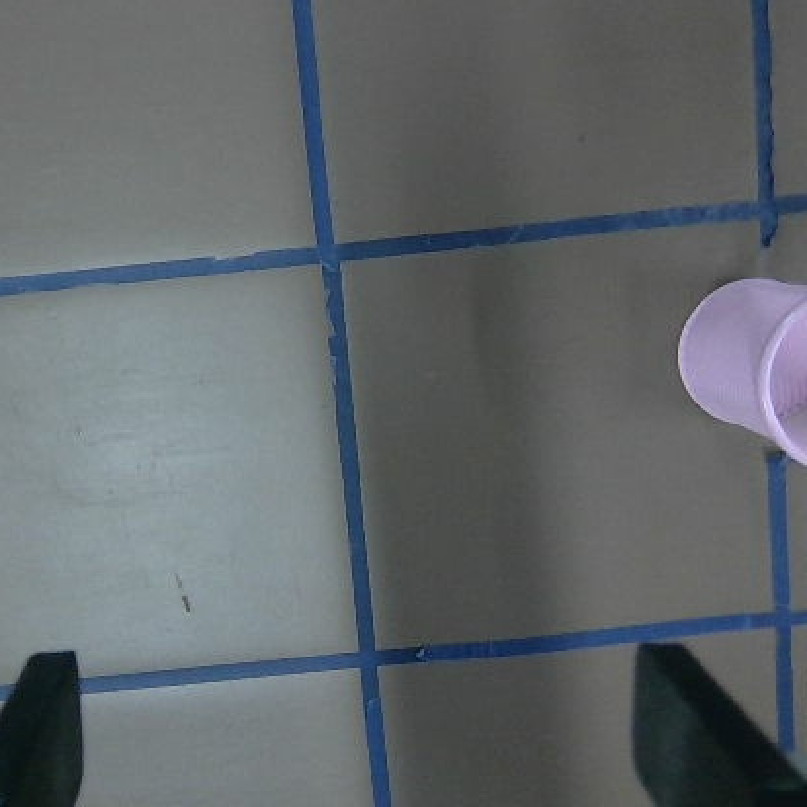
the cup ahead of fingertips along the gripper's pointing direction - 0.349 m
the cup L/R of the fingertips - right
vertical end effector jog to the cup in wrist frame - 0.007 m up
